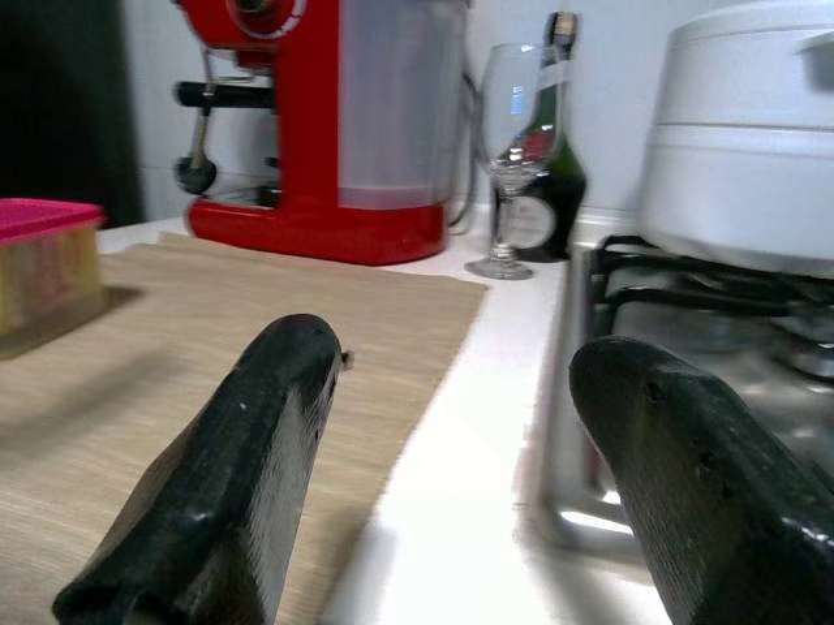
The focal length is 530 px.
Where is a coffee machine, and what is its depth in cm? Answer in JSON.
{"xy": [362, 97], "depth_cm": 46.4}
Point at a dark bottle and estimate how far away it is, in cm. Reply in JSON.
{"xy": [542, 214], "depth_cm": 52.4}
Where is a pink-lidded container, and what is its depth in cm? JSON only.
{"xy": [50, 283], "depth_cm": 28.8}
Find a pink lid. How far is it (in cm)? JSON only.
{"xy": [65, 215], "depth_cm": 29.3}
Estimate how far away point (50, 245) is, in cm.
28.5
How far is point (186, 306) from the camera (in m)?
0.359
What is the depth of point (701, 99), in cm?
38.2
